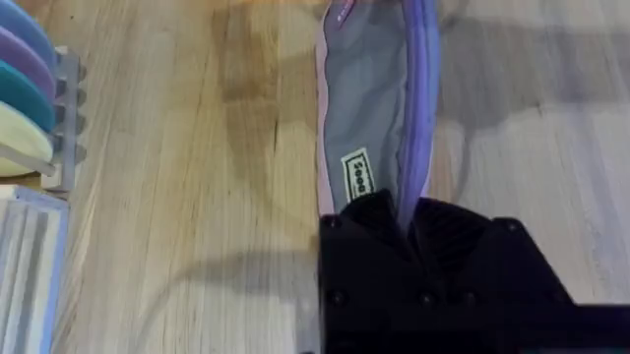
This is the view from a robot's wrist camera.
Tell me if point (222, 46) is farther away than point (300, 199).
yep
Depth of point (528, 182) from the viewer in cm?
27.1
Estimate the camera's range to point (36, 50). Give it in cm.
24.9
